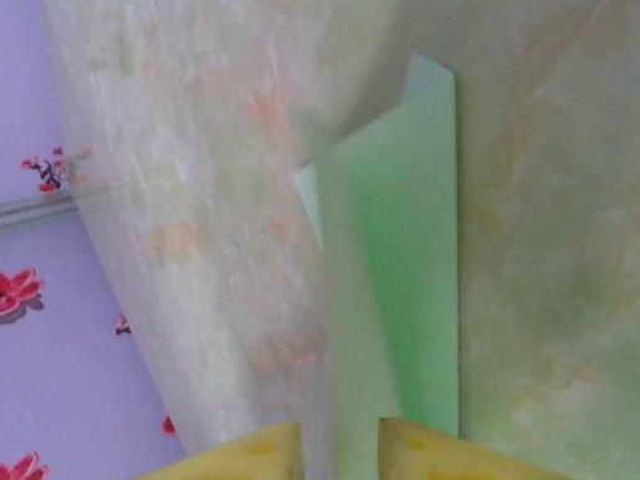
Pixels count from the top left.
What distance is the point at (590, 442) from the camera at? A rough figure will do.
11 cm.

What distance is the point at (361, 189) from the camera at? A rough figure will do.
15 cm.

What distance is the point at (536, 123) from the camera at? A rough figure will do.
10 cm.

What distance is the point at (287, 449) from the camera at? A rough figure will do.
8 cm.

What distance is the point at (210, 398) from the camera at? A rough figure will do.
42 cm.

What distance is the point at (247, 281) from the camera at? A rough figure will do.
26 cm.

